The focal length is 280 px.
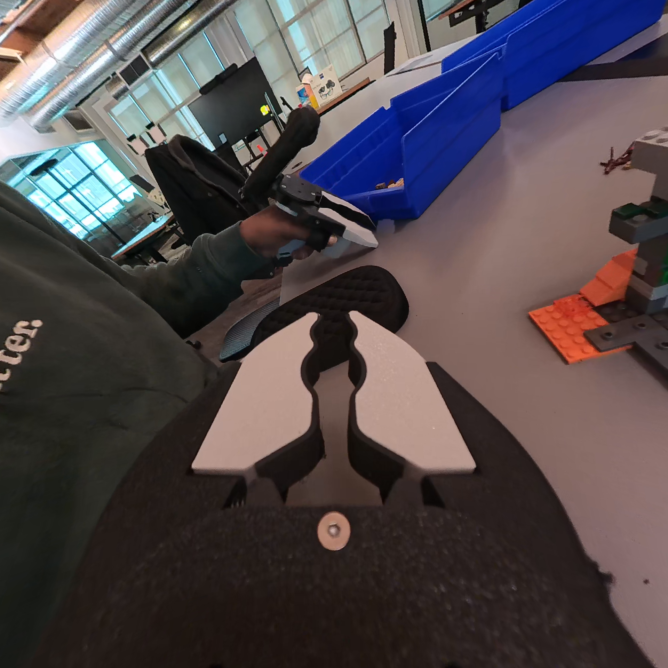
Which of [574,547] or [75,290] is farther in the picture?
[75,290]

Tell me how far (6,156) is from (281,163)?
20.389 ft

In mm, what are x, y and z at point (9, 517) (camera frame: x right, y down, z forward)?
(-167, 94, 144)

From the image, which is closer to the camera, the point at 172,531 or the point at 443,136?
the point at 172,531

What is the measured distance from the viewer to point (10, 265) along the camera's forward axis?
0.733 feet

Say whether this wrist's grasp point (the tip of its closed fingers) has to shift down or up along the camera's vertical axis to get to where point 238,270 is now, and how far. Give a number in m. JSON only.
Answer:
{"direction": "up", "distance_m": 0.090}

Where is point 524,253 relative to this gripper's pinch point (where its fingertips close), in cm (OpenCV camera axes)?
(17.2, -6.4, 10.9)

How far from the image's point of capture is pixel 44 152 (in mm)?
4663

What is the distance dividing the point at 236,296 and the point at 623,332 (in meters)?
0.465

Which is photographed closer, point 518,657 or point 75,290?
point 518,657

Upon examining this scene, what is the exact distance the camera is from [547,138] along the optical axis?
1.231 feet

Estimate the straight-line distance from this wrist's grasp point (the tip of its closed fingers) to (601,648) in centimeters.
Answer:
12.3

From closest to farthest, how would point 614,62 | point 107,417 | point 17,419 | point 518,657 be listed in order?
point 518,657
point 17,419
point 107,417
point 614,62

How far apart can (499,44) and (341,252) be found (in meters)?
0.619

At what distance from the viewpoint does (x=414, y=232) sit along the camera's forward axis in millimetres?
367

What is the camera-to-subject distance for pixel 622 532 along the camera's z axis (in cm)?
11.8

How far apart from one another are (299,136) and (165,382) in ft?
0.944

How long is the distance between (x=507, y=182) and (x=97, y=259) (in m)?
0.522

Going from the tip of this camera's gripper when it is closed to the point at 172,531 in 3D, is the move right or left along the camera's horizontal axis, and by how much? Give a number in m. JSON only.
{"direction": "left", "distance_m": 0.030}

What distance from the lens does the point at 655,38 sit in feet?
1.412

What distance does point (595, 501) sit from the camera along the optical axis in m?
0.128

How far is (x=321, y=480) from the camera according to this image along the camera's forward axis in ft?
0.638

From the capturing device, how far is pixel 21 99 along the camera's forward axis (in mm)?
3904

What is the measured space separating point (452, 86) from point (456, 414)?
0.613 metres

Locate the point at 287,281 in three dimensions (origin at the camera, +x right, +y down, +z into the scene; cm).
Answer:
(-7.4, -8.5, 45.3)

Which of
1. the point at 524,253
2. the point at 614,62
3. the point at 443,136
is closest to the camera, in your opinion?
the point at 524,253

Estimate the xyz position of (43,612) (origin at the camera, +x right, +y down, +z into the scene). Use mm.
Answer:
(-139, 133, 134)
